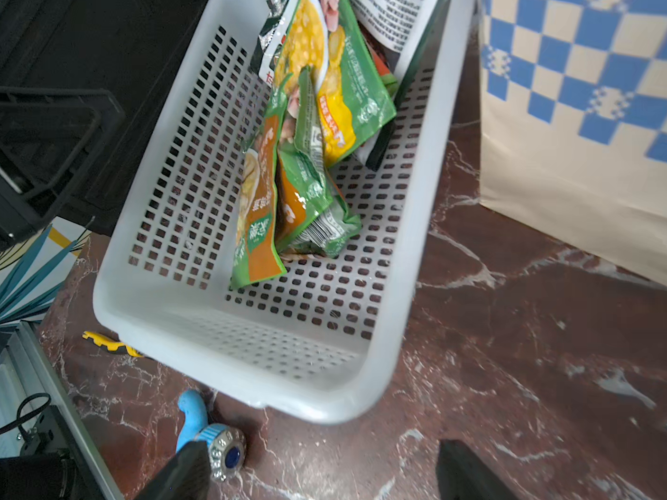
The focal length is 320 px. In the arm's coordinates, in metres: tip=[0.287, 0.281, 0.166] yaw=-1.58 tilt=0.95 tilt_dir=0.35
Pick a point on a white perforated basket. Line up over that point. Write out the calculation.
White perforated basket: pixel (298, 327)
Spot straight below the gripper: (420, 435)
Offset right in the image: about -0.096 m
Offset up in the image: about 0.080 m
Image right, in the arm's axes = (cos(yaw), sin(yaw)) = (cos(-1.58), sin(-1.58)) = (-0.009, -1.000)
Image up, in the arm's axes = (-sin(yaw), cos(yaw)) = (1.000, -0.009)
Move = offset right * image right + offset up * image up = -0.096 * (-0.009, -1.000) + 0.080 * (1.000, -0.009) = (0.081, 0.095) m
Goal = tip + move = (0.287, 0.281) + (0.081, 0.095) = (0.368, 0.376) m
Distance to move = sqrt(0.081^2 + 0.095^2) = 0.125 m
Lined up before moving (within 0.02 m)? 0.125 >= 0.02, so no
